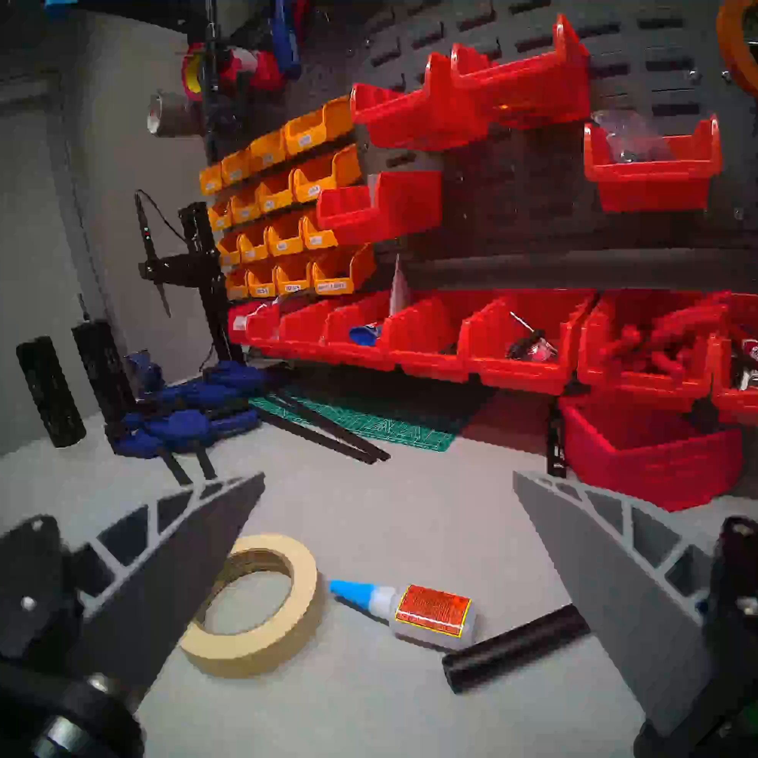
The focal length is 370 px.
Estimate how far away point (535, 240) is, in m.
0.466
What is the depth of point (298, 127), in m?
0.563
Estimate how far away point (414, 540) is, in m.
0.316
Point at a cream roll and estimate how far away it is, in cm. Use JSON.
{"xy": [243, 656], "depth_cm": 20.8}
